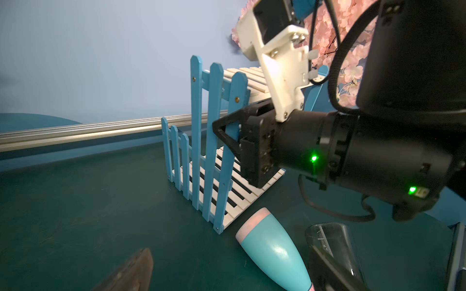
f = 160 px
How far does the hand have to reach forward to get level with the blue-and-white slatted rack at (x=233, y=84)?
12.3cm.

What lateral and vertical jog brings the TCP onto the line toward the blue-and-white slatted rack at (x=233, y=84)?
Right 0.3cm, then up 7.2cm.

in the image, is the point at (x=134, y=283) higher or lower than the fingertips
Lower.

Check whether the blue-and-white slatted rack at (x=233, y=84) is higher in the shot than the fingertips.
Yes.

